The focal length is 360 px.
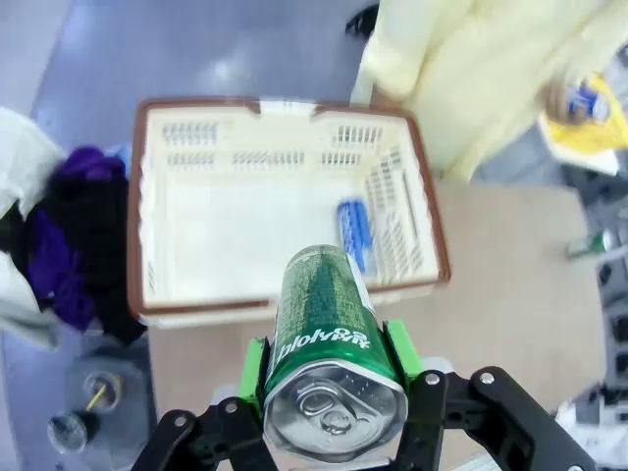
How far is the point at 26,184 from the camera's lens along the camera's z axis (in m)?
0.682

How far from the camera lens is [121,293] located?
774 mm

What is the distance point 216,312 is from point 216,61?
5.594ft

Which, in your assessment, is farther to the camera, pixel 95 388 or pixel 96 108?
pixel 96 108

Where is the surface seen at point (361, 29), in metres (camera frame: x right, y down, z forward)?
(0.287, -1.295, 1.906)

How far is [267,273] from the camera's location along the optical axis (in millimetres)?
577

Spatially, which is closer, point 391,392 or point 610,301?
point 391,392

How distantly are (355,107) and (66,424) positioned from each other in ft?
2.935

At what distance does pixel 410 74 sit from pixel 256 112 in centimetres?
31.5

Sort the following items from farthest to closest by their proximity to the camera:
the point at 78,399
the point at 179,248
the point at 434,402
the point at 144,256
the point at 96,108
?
the point at 96,108, the point at 78,399, the point at 179,248, the point at 144,256, the point at 434,402

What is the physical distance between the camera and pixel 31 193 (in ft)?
2.295

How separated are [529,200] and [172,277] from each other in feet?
2.863

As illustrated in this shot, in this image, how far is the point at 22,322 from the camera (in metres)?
0.692

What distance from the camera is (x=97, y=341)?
0.994m

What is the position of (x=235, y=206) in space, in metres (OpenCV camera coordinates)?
(-0.135, -0.059, 0.590)

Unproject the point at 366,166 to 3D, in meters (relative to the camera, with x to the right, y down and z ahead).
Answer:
(0.094, -0.137, 0.635)

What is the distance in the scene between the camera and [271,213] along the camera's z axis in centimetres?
60.7

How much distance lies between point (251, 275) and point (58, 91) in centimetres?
167.6

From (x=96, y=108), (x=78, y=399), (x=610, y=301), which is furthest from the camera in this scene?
(x=610, y=301)

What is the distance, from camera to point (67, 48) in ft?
4.719

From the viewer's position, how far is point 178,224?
1.813 ft

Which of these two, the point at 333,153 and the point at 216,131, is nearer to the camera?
the point at 216,131

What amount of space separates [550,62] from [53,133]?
1.890 meters
